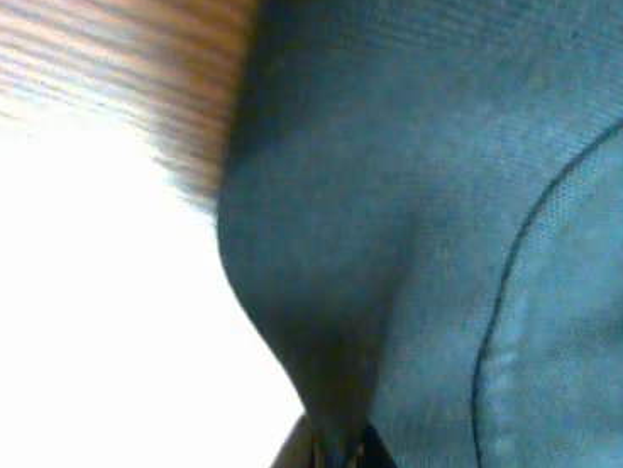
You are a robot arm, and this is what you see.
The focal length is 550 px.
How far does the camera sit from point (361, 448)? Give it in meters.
0.077 meters.
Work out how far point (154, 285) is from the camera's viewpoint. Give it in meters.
0.101 meters.
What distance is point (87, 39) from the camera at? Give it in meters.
0.081 meters.
